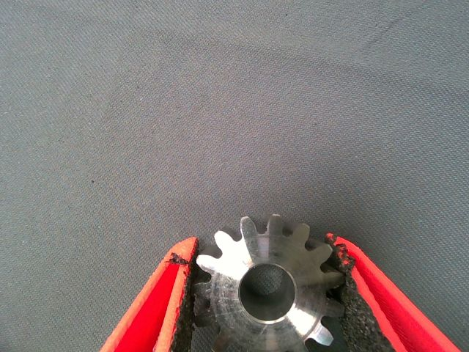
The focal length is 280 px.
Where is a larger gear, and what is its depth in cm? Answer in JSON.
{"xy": [268, 286], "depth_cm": 8.4}
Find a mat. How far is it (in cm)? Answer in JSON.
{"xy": [220, 109], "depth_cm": 10.7}
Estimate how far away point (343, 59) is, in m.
0.110
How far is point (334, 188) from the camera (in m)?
0.103
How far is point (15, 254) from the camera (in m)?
0.099
